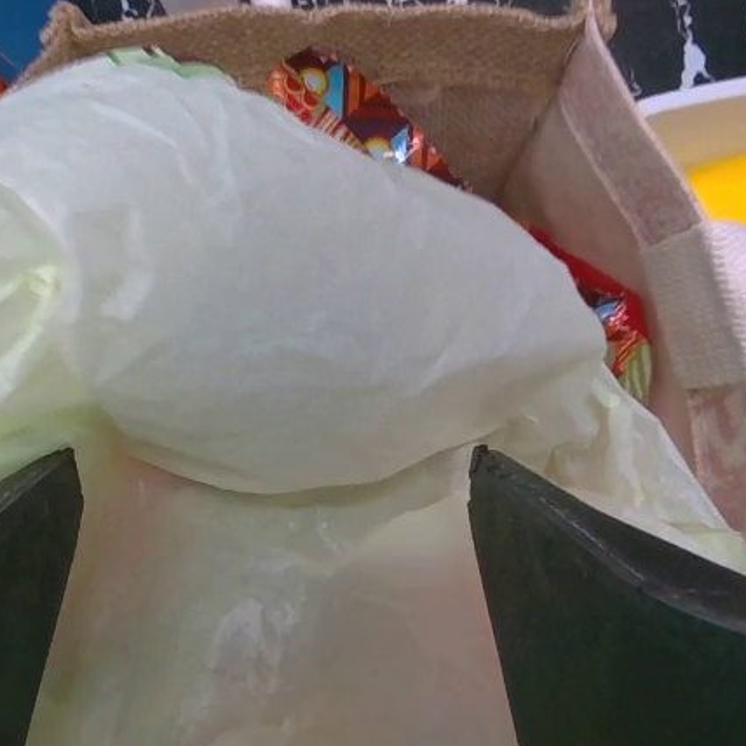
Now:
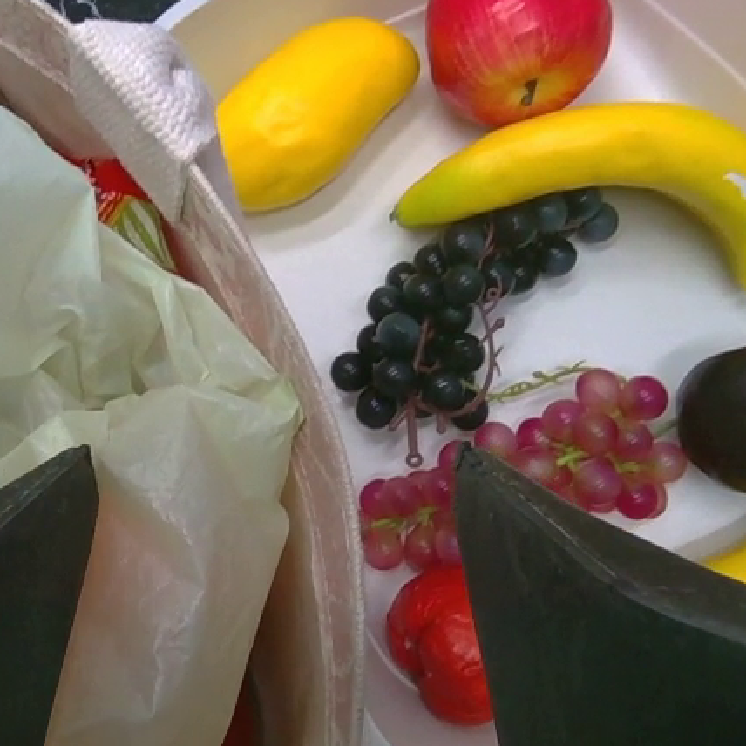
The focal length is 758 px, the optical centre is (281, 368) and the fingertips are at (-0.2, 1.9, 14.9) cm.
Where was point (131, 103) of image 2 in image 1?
[733, 309]
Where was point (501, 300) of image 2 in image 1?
out of view
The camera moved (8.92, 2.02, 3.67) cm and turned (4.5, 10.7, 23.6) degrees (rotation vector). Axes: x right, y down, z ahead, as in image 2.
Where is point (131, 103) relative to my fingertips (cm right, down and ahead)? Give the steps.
Same point in image 1: (733, 309)
Lens distortion: small
With the camera's turn undone = (733, 309) rotated by (-4.5, -10.7, -23.6) degrees = (516, 237)
Shift in x = 516 − 131 = 385 px
Pixels from centre = 516 − 281 = 235 px
Depth = (focal length × move right − pixels from centre × move ahead) / shift = (758 × 8.92 − 235 × 3.67) / 385 = (6761.36 − 862.45) / 385 = 5898.91 / 385 = 15.3 cm
Right of the camera = (x − centre x) × depth / focal length = (131 − 281) × 15.3 / 758 = -3.0 cm
Down from the camera = (y − centre y) × depth / focal length = (103 − 368) × 15.3 / 758 = -5.3 cm
Offset = (right, down, depth) − fingertips = (-3.0, -5.3, 15.3) − (-0.2, 1.9, 14.9) = (-2.8, -7.2, 0.4) cm
Is that point where the fingertips would close? no
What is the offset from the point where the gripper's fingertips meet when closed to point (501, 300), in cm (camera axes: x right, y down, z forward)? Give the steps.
Same point in image 1: out of view, so can't triangulate
Estimated depth ≈ 35.5 cm
Right of the camera = (x − centre x) × depth / focal length = (501 − 281) × 35.5 / 758 = 10.3 cm
Down from the camera = (y − centre y) × depth / focal length = (300 − 368) × 35.5 / 758 = -3.2 cm
Offset = (right, down, depth) − fingertips = (10.3, -3.2, 35.5) − (-0.2, 1.9, 14.9) = (10.5, -5.1, 20.6) cm
Is that point where the fingertips would close? no
